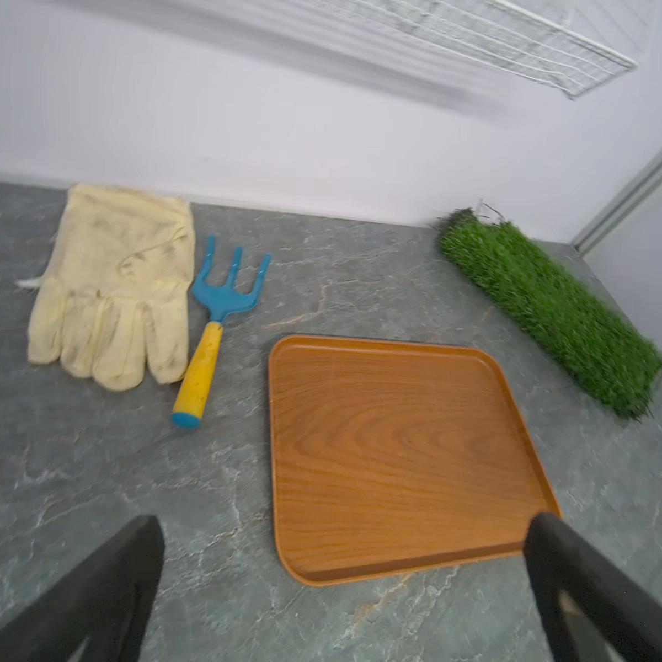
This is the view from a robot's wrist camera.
fingertips—the yellow handle at (214, 330) distance, in cm?
Answer: 30.8
How far ahead along the tool axis is the cream work glove at (111, 287) from the TCP, in cm?
Answer: 28.9
The cream work glove at (111, 287) left of the gripper? Return a boolean.
Answer: True
